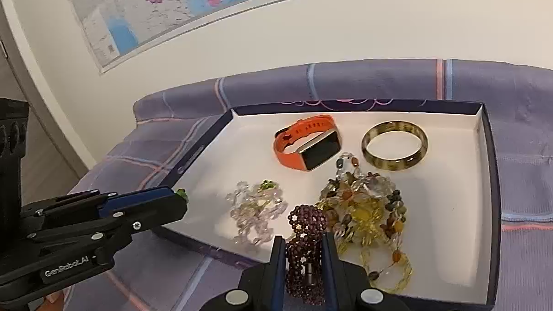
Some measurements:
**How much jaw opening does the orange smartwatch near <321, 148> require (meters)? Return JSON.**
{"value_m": 0.062}

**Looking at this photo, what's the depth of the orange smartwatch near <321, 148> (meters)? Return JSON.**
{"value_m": 0.252}

